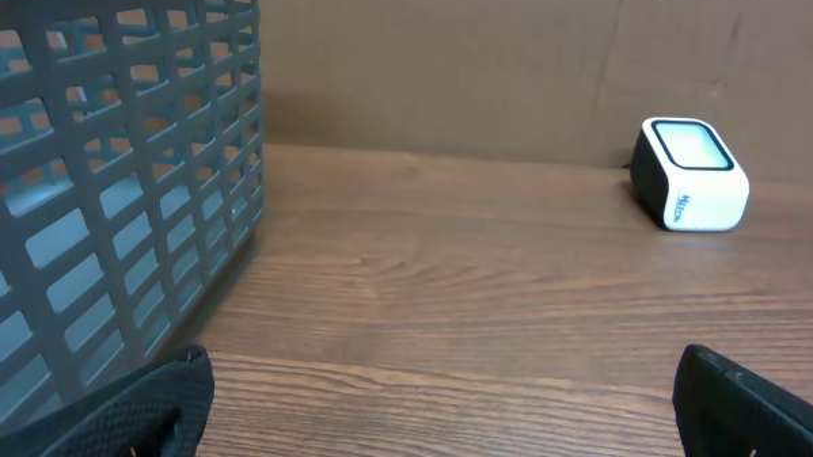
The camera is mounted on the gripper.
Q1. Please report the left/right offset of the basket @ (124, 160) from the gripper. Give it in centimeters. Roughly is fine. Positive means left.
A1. +14

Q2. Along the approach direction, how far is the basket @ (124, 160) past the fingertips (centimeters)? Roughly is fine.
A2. 12

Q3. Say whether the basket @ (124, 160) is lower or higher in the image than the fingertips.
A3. higher

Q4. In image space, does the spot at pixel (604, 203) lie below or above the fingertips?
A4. above

